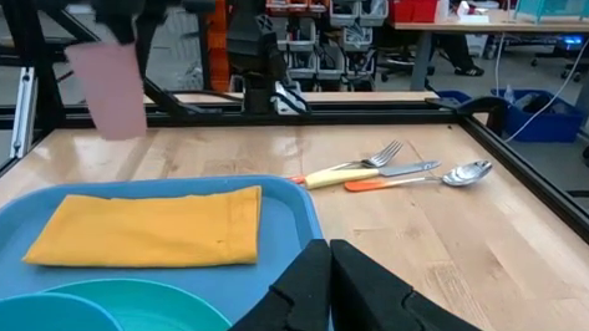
**what is distance of pixel (115, 275) to the camera
In mm, please.**
383 mm

**how far pixel (355, 154) from pixel (145, 319)
In mm, please.**
404 mm

**Depth of pixel (145, 319) from the viewer, in mm?**
323 mm

**From the camera, how far is pixel (426, 19), in mm?**
2239 mm

**Range to pixel (181, 118), in mm?**
717 mm

**Estimate depth: pixel (255, 55). In mm, please.**
641 mm

